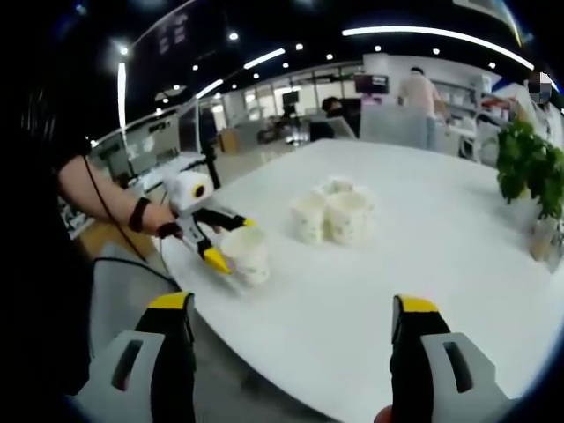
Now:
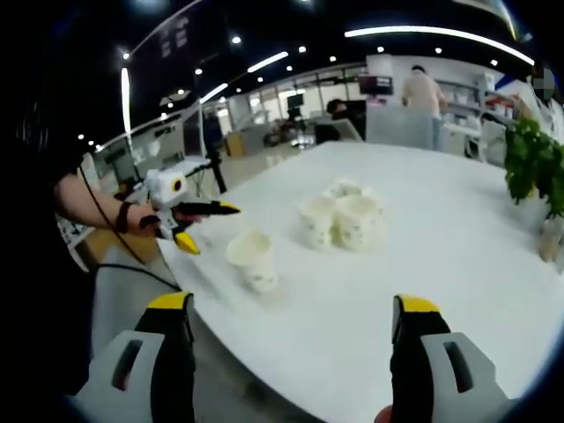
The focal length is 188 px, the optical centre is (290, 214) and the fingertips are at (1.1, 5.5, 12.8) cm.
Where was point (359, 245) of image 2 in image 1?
[351, 240]
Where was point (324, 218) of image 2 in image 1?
[316, 214]
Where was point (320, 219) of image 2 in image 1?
[312, 215]
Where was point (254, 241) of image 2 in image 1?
[248, 235]
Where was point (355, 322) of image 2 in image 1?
[348, 315]
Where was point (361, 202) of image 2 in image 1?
[353, 198]
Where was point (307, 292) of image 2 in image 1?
[299, 284]
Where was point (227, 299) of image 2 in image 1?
[221, 290]
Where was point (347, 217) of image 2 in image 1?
[339, 213]
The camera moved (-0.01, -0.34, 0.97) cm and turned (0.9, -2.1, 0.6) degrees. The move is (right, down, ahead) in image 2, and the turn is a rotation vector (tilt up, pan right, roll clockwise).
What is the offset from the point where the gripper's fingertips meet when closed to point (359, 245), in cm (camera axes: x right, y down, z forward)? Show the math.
Same point in image 1: (351, 240)
Lens distortion: small
Corrected for the turn = (351, 240) rotated by (-0.9, 2.1, -0.6) degrees = (359, 243)
Disparity in y = 243 - 245 = -2 px, too small to triangulate
Depth by eye: about 32.8 cm
Right of the camera: about 12.8 cm
Down from the camera: about 5.7 cm
Offset = (right, down, depth) - fingertips = (12.8, 5.7, 32.8) - (1.1, 5.5, 12.8) = (11.7, 0.2, 20.0) cm
Between the fingers? no
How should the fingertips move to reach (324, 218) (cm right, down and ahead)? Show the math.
Same point in image 1: (316, 214)
Lens distortion: small
Corrected for the turn = (316, 214) rotated by (-0.9, 2.1, -0.6) degrees = (323, 217)
Disparity in x = 323 - 324 = -1 px, too small to triangulate
Depth by eye: about 32.2 cm
Right of the camera = (x - centre x) * depth / focal length = (324 - 290) * 32.2 / 188 = 5.8 cm
Down from the camera = (y - centre y) * depth / focal length = (218 - 214) * 32.2 / 188 = 0.7 cm
Offset = (right, down, depth) - fingertips = (5.8, 0.7, 32.2) - (1.1, 5.5, 12.8) = (4.7, -4.8, 19.4) cm
Between the fingers? no
